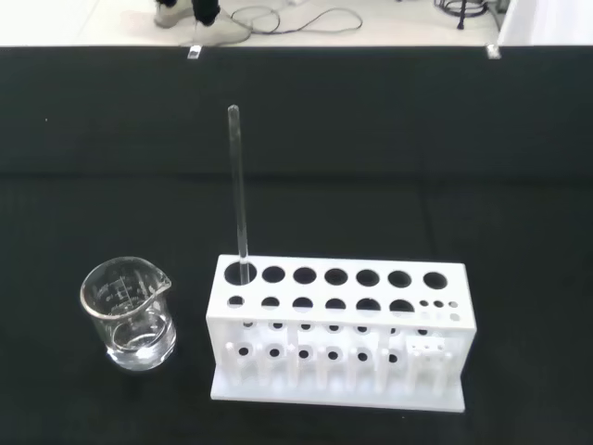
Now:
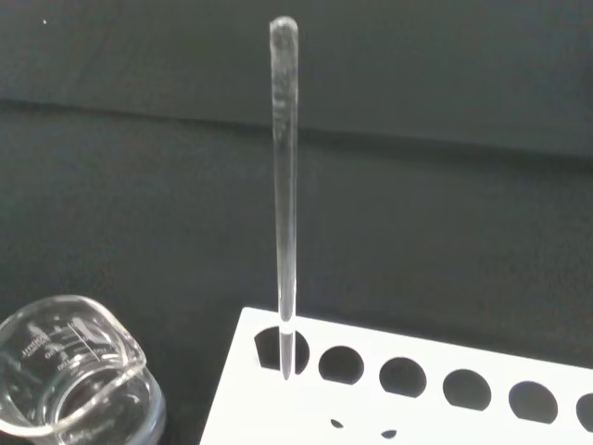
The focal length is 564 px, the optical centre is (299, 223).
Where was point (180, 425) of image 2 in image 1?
[185, 342]
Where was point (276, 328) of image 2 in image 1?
[238, 262]
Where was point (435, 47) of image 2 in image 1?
[320, 119]
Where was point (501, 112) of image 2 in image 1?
[363, 154]
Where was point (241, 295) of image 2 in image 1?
[212, 271]
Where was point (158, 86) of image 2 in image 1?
[140, 156]
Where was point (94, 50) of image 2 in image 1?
[90, 137]
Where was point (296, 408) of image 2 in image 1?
[252, 294]
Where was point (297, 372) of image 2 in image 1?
[251, 280]
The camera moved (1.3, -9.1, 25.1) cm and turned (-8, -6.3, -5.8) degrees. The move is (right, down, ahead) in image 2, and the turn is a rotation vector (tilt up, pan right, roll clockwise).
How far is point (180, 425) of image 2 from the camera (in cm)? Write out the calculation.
Same point in image 1: (185, 342)
Lens distortion: small
With the camera's turn undone = (185, 342) rotated by (8, 6.3, 5.8) degrees = (243, 252)
Disparity in y = 252 - 425 = -173 px
Pixels from centre = 252 - 223 = 29 px
Depth = (focal length · move down - pixels from centre · move ahead) / disparity = (564 · (-9.1) - 29 · 25.1) / (-173) = (-5132.4 - 727.9) / (-173) = -5860.3 / (-173) = 33.9 cm
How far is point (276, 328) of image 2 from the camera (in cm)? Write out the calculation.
Same point in image 1: (238, 262)
Lens distortion: small
With the camera's turn undone = (238, 262) rotated by (8, 6.3, 5.8) degrees = (301, 180)
Disparity in y = 180 - 328 = -148 px
Pixels from centre = 180 - 223 = -43 px
Depth = (focal length · move down - pixels from centre · move ahead) / disparity = (564 · (-9.1) - (-43) · 25.1) / (-148) = (-5132.4 - (-1079.3)) / (-148) = -4053.1 / (-148) = 27.4 cm
